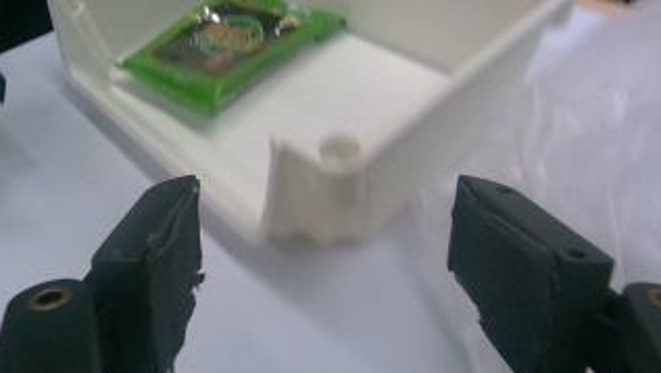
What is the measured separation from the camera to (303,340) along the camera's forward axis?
0.207m

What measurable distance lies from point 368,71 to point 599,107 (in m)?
0.153

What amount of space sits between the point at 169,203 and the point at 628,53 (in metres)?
0.234

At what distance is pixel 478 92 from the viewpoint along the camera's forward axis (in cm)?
22.2

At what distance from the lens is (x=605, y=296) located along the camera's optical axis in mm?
72

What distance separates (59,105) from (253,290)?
0.232 metres

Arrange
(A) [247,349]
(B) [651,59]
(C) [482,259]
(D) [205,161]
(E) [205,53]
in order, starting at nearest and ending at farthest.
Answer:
(C) [482,259]
(A) [247,349]
(B) [651,59]
(D) [205,161]
(E) [205,53]

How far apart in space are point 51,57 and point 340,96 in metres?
0.263

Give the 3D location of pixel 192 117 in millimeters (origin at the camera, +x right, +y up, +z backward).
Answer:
(-97, 48, -311)

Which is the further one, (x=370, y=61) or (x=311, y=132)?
(x=370, y=61)

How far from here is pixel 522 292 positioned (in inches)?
3.08

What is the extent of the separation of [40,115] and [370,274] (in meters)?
0.275

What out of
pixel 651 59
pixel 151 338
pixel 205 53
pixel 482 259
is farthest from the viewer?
pixel 205 53

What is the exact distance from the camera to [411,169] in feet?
0.701

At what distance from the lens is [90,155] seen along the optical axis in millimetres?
293

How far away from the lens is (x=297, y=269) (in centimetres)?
23.1

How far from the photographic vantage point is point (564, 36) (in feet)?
1.175

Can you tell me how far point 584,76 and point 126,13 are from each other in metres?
0.323

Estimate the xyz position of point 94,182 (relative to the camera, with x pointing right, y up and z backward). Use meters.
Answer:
(-0.151, 0.003, -0.277)

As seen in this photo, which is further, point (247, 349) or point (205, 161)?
point (205, 161)

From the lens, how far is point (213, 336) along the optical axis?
20.9 centimetres

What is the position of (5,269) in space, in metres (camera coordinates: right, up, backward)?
(-0.182, -0.047, -0.236)
